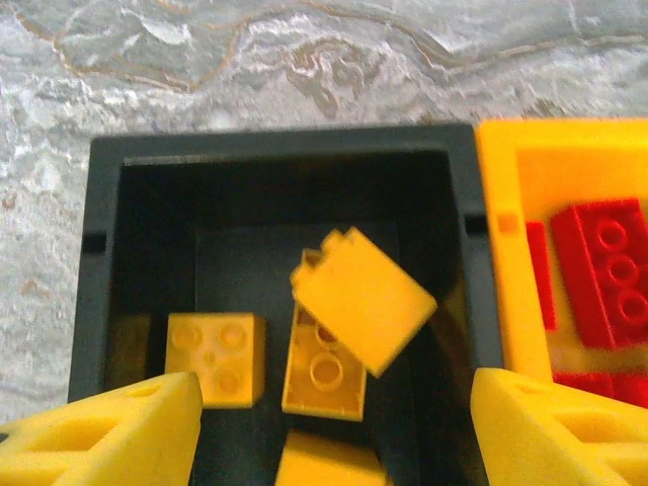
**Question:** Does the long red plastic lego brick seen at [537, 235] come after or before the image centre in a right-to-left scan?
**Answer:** Before

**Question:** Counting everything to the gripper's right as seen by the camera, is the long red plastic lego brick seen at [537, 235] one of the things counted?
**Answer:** Yes

